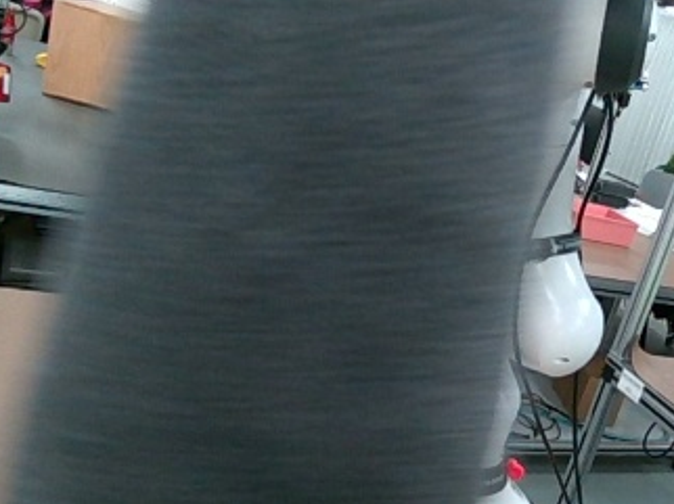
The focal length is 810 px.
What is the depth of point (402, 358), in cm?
15.2
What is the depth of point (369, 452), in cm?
15.3
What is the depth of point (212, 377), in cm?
15.0
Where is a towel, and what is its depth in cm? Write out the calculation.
Location: (315, 149)
Endpoints: (99, 173), (524, 255)
Span in pixels = sqrt((524 - 99)^2 + (255 - 173)^2) = 433 px
Real span: about 8.0 cm
Distance = focal length * real span / span in pixels = 810 * 8.0 / 433 = 15.0 cm
